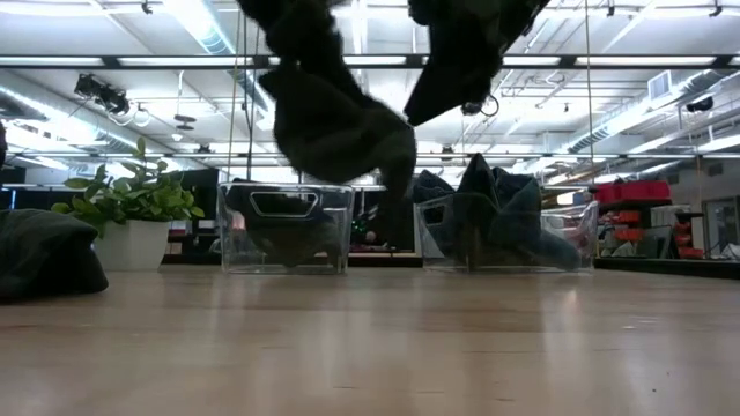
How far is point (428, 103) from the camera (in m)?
0.35
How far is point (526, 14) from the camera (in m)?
0.34
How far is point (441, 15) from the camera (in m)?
0.37
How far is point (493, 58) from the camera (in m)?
0.36
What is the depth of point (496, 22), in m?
0.28
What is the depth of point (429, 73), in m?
0.35
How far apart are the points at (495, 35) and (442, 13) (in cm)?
9.8
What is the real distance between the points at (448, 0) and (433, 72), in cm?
7.3
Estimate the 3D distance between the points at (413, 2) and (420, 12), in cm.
1.5
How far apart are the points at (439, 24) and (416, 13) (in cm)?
2.7
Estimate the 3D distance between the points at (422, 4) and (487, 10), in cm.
11.5
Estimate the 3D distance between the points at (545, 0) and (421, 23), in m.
0.12
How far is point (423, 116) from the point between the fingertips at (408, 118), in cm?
2.0
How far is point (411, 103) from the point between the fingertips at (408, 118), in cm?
2.3
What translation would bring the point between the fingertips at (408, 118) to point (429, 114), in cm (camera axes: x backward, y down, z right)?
-0.9, -0.6, 2.2
